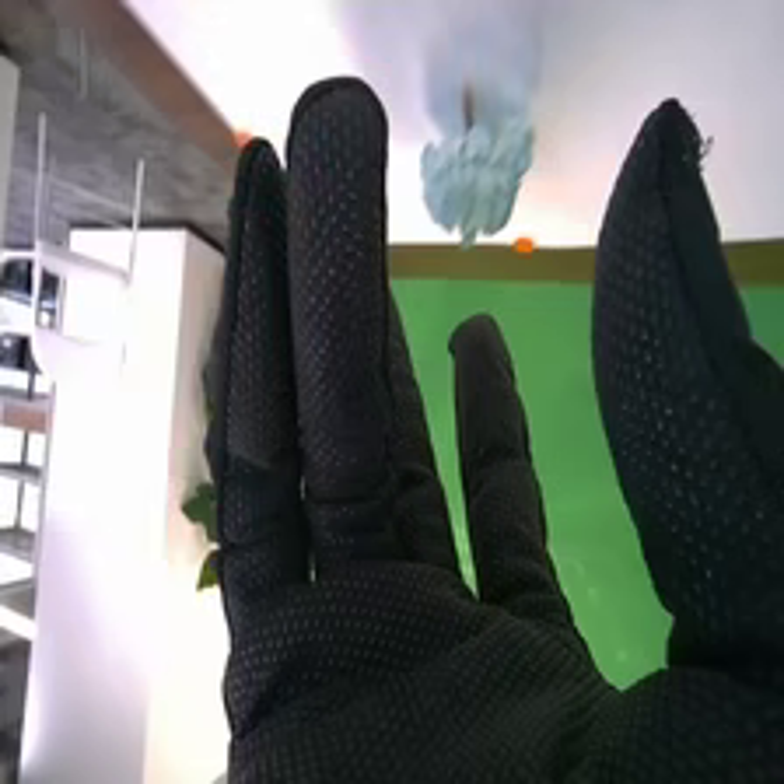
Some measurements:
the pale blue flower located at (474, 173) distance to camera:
14.6 centimeters
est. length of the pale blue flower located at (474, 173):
3.7 centimeters
